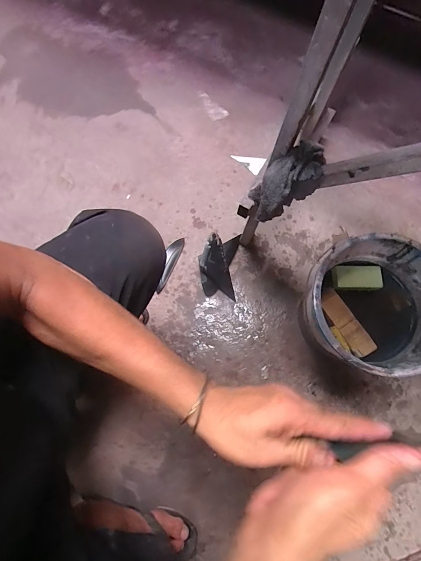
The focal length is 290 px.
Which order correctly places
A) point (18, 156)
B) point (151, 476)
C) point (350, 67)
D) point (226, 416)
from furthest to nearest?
1. point (18, 156)
2. point (350, 67)
3. point (151, 476)
4. point (226, 416)

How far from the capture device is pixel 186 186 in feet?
2.850

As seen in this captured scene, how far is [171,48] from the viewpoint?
984mm

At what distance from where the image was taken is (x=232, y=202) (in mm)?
855

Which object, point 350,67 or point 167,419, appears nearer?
point 167,419

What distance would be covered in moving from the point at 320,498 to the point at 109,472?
24.47 inches

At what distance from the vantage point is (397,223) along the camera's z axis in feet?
2.808

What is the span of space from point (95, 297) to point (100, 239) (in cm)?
8.3

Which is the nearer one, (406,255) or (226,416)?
(226,416)

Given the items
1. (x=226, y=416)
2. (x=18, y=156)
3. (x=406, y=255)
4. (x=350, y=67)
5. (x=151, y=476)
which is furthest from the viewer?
(x=18, y=156)

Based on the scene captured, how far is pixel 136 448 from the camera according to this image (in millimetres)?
693

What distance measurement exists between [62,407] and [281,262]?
60.8cm

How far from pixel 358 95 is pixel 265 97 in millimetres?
283

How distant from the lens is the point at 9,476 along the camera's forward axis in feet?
1.155

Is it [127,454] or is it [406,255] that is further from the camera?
[127,454]

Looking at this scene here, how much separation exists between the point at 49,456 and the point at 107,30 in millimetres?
1303

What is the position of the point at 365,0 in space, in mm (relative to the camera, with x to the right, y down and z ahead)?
(251, -452, 475)

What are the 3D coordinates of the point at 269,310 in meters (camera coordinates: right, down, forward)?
(0.156, 0.079, 0.772)

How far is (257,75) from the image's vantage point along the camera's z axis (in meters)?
1.006

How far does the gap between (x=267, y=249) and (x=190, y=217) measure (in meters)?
0.238

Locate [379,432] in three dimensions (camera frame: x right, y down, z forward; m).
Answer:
(0.156, 0.140, 0.271)

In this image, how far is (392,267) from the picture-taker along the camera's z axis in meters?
0.647

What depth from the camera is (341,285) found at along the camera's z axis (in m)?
0.626
